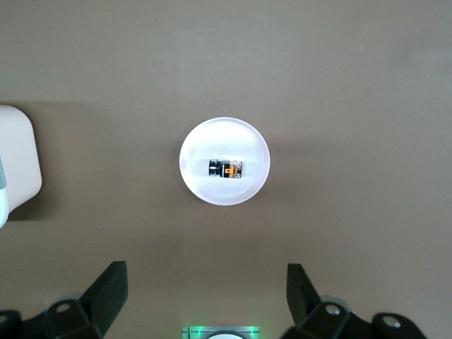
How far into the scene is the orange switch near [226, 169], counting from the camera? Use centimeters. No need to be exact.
About 55 cm.
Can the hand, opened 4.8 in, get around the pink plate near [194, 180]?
No.
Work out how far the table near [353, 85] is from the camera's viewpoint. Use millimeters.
About 535 mm.
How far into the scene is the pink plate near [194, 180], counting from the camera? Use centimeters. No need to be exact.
About 58 cm.
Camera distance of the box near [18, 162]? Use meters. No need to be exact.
About 0.49 m.
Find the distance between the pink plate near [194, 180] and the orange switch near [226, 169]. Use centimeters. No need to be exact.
About 8 cm.
